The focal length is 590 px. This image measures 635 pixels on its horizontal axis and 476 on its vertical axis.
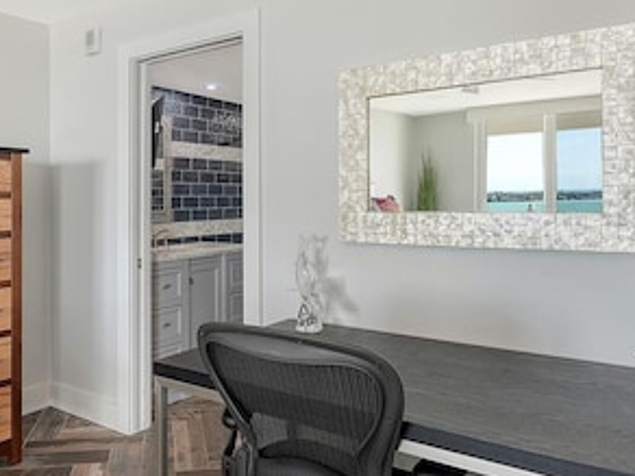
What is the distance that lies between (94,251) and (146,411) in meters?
0.91

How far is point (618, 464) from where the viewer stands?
122cm

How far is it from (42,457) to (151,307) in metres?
0.90

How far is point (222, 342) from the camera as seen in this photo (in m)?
1.43

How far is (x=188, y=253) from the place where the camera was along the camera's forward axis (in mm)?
3633

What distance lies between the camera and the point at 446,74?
6.85 feet

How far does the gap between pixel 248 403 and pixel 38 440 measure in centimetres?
201

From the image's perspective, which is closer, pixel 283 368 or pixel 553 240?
pixel 283 368

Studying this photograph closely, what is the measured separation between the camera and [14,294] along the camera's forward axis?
8.54 ft

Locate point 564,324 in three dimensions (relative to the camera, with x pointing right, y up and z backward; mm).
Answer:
(730, -258, -1962)

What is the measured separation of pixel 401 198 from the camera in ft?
7.19

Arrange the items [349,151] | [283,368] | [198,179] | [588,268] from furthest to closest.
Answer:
[198,179] → [349,151] → [588,268] → [283,368]

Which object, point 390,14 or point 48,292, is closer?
point 390,14

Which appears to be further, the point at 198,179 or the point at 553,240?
the point at 198,179

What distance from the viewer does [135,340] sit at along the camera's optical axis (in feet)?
10.0

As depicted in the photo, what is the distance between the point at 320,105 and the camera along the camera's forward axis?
2355mm

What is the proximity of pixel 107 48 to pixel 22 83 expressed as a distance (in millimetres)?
594

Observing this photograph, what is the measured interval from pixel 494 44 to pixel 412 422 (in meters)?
1.26

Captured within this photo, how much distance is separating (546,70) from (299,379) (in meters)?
1.25

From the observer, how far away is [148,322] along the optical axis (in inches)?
122

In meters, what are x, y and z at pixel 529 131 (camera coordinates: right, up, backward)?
(0.65, 0.34, -1.97)

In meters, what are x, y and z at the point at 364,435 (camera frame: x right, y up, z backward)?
(0.09, -0.43, -1.37)

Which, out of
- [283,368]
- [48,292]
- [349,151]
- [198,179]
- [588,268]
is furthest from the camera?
[198,179]
